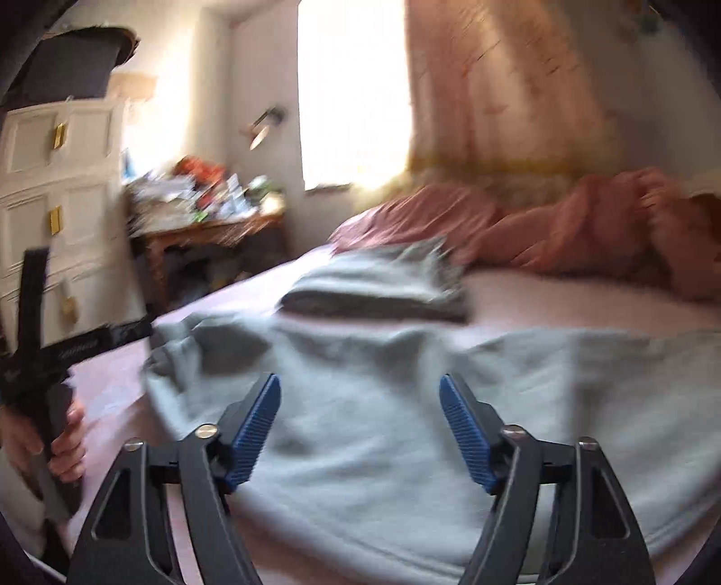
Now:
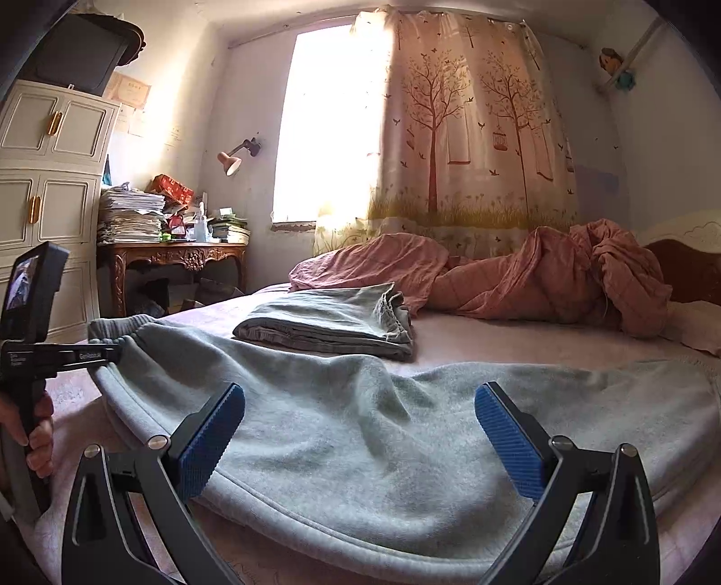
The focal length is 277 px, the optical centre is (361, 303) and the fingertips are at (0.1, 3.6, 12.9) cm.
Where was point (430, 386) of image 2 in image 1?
[494, 359]
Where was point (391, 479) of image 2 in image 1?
[464, 480]
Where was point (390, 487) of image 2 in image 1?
[464, 490]
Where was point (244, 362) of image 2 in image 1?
[288, 342]
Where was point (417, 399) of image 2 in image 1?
[482, 375]
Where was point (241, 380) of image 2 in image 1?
[285, 362]
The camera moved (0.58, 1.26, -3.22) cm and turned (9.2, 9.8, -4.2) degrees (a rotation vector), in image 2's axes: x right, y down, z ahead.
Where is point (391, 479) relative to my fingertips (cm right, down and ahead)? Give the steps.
Same point in image 1: (464, 480)
Lens distortion: too large to triangulate
Depth by eye ≈ 15.4 cm
Right of the camera ≈ 2.0 cm
Down from the camera ≈ 11.6 cm
From the fingertips = (right, down, depth) - fingertips = (2.0, 11.6, 15.4) - (0.1, 3.6, 12.9) = (1.9, 8.0, 2.5) cm
Would the fingertips close on that exact spot? no
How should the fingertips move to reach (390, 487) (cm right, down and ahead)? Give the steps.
Same point in image 1: (464, 490)
Lens distortion: too large to triangulate
Depth by eye ≈ 14.8 cm
Right of the camera ≈ 1.8 cm
Down from the camera ≈ 11.8 cm
From the fingertips = (right, down, depth) - fingertips = (1.8, 11.8, 14.8) - (0.1, 3.6, 12.9) = (1.7, 8.2, 1.9) cm
Would the fingertips close on that exact spot? no
